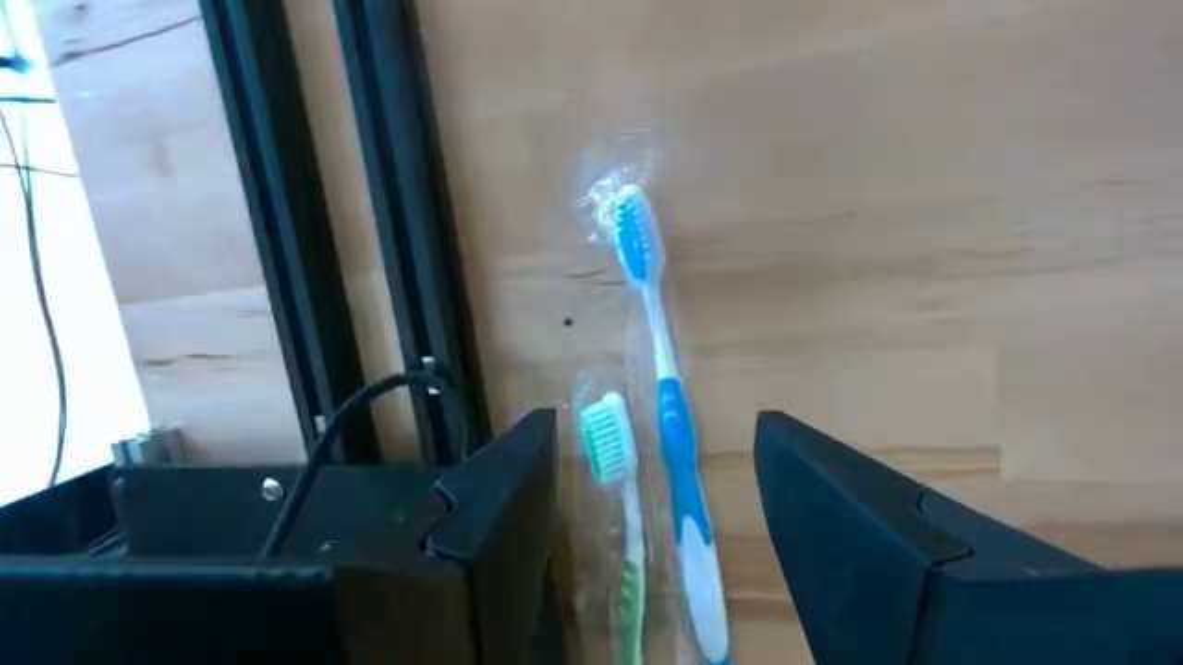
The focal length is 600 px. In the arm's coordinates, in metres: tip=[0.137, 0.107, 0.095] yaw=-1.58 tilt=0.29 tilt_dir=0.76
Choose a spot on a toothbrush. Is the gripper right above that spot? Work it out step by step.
Toothbrush: pixel (631, 220)
Spot straight below the gripper: (687, 352)
Error right in the picture ≈ -0.018 m
Error up in the picture ≈ 0.046 m
Picture right, in the arm's axes = (cos(yaw), sin(yaw)) = (cos(-1.58), sin(-1.58)) = (-0.009, -1.000)
Picture up, in the arm's axes = (-sin(yaw), cos(yaw)) = (1.000, -0.009)
Move = error right · picture right + error up · picture up = -0.018 · (-0.009, -1.000) + 0.046 · (1.000, -0.009) = (0.046, 0.018) m
Target = tip + move = (0.137, 0.107) + (0.046, 0.018) = (0.183, 0.125) m
Length of the move = √(0.046² + 0.018²) = 0.049 m
Lined up (within 0.02 m)? 0.049 ≥ 0.02, so no
